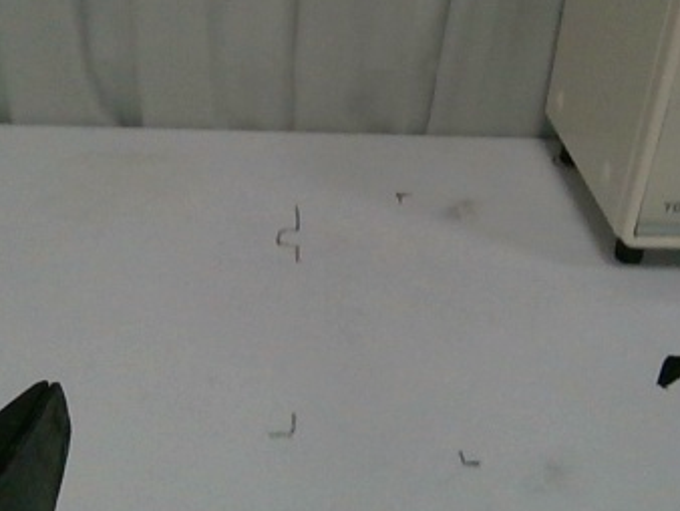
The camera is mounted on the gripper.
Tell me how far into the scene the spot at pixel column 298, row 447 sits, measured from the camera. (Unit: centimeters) around 41.9 centimeters
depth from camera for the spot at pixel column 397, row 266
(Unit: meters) around 0.553 meters
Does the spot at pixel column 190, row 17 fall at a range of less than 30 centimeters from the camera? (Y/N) N
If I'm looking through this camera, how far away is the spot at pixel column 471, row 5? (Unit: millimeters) around 613 millimeters
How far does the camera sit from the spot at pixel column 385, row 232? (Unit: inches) around 23.1 inches
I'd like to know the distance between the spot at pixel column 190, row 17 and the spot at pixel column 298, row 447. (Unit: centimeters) around 36.4 centimeters
